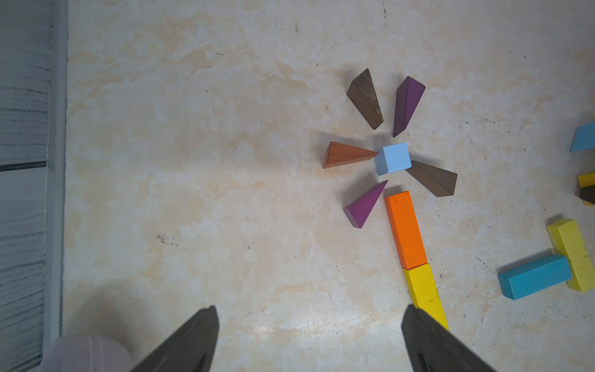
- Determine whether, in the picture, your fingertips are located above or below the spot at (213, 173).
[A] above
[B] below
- B
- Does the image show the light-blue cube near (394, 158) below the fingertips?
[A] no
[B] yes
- A
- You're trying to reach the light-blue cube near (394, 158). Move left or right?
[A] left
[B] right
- B
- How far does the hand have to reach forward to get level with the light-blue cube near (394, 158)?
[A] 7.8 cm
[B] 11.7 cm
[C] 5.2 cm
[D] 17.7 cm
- D
